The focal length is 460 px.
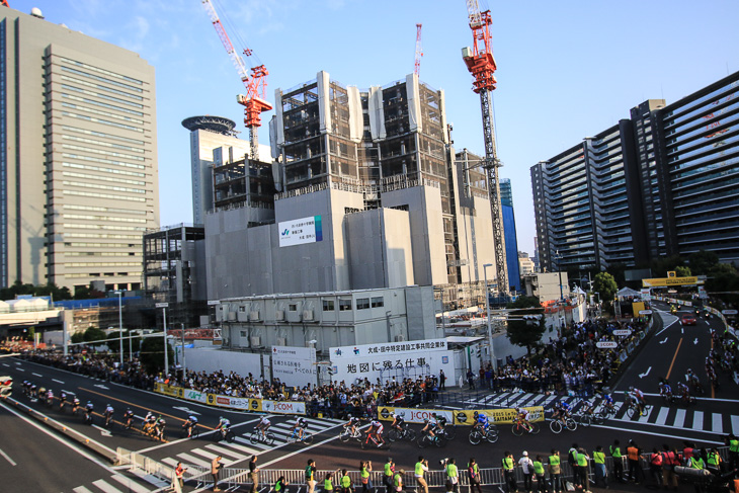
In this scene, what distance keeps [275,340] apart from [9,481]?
21526 mm

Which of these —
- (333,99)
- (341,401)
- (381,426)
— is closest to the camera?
(381,426)

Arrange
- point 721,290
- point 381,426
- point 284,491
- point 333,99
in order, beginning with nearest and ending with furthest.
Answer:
point 284,491 < point 381,426 < point 721,290 < point 333,99

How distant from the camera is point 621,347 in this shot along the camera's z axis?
118ft

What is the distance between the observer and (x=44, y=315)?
3088 inches

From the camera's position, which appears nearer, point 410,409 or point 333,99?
point 410,409

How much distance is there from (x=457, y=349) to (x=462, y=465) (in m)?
16.1

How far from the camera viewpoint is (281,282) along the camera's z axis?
6631cm

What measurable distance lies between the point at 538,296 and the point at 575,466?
5239 centimetres

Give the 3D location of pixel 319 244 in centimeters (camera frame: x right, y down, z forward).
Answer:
(-692, -28, 6281)

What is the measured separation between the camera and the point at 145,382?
3584cm

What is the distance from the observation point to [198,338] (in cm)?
5341

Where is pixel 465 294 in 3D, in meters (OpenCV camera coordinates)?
(15.92, 7.92, 75.75)

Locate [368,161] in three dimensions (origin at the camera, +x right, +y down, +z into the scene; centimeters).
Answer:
(-9, -1451, 7769)

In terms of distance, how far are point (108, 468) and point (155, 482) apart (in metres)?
3.16

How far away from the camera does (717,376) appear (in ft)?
90.9

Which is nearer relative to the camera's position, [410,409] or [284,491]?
[284,491]

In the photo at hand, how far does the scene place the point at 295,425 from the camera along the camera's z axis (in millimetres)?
22562

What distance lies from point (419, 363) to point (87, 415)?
20.1 metres

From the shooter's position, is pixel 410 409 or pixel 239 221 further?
pixel 239 221

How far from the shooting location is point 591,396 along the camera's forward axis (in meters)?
25.8

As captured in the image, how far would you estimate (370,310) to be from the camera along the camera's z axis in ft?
114

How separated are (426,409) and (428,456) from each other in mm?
4597
